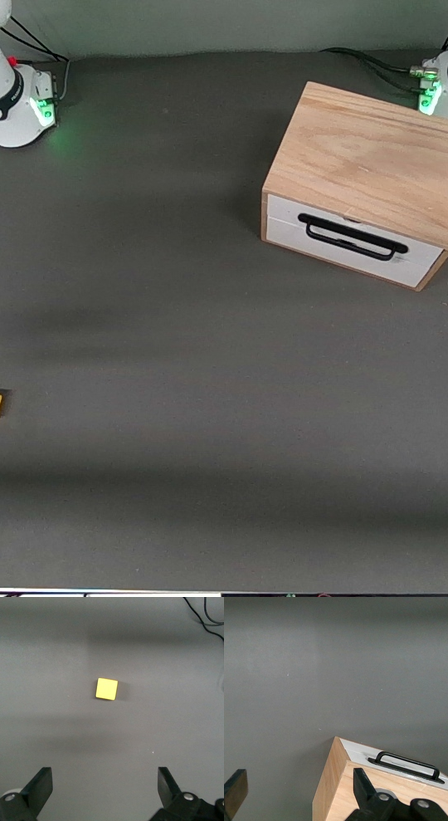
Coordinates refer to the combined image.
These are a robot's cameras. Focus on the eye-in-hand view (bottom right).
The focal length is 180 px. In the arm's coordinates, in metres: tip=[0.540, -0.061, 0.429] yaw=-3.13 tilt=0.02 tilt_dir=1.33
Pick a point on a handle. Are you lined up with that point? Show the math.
Handle: at (414, 762)
Spot straight below the gripper: (310, 716)
Error right in the image ≈ 0.263 m
Error up in the image ≈ -0.099 m
Image right, in the arm's axes = (cos(yaw), sin(yaw)) = (cos(-3.13), sin(-3.13)) = (-1.000, -0.012)
Image up, in the arm's axes = (-sin(yaw), cos(yaw)) = (0.012, -1.000)
Move = error right * image right + error up * image up = 0.263 * (-1.000, -0.012) + (-0.099) * (0.012, -1.000) = (-0.264, 0.096) m
New position = tip + move = (0.540, -0.061) + (-0.264, 0.096) = (0.276, 0.035) m
Distance to move = sqrt((-0.264)^2 + 0.096^2) = 0.281 m
Lined up (within 0.02 m)? 0.281 >= 0.02, so no
